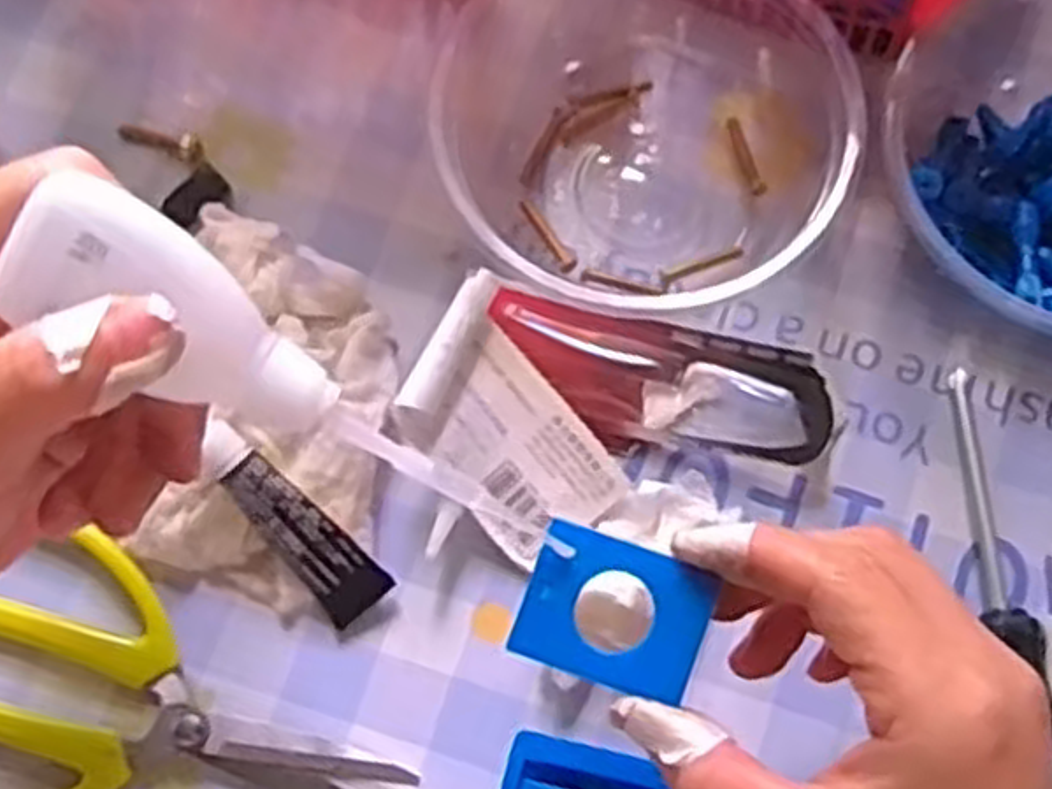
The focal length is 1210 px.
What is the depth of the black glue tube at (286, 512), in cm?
32.6
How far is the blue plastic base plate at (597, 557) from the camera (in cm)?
27.0
